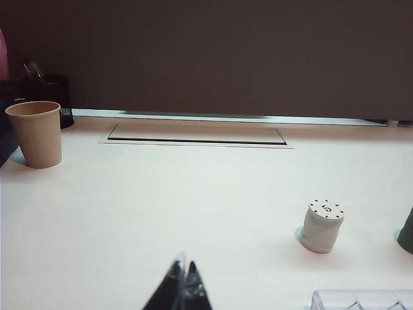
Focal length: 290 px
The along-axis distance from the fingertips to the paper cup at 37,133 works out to 34.3 centimeters.
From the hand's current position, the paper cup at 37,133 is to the left.
